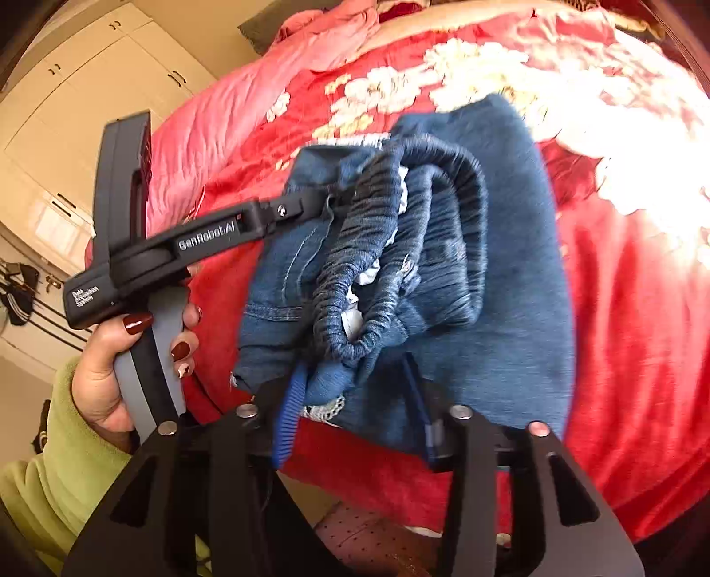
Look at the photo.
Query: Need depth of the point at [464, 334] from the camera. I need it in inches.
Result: 4.4 inches or so.
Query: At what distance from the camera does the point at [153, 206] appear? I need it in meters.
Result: Close to 0.461 meters.
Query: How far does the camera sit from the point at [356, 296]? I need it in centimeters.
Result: Somewhere near 11.2 centimeters.
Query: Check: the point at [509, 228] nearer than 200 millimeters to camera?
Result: Yes
